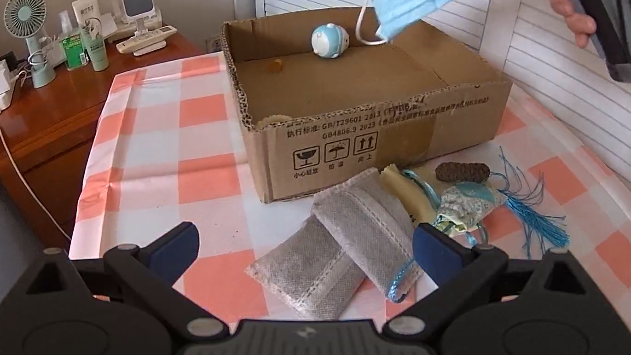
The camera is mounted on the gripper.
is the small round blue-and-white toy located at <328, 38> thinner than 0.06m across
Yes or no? yes
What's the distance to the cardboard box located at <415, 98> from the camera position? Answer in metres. Around 0.256m.
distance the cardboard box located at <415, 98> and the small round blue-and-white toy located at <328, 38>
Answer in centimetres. 20.4cm or so.
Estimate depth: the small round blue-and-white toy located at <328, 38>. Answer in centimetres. The depth is 42.5cm.
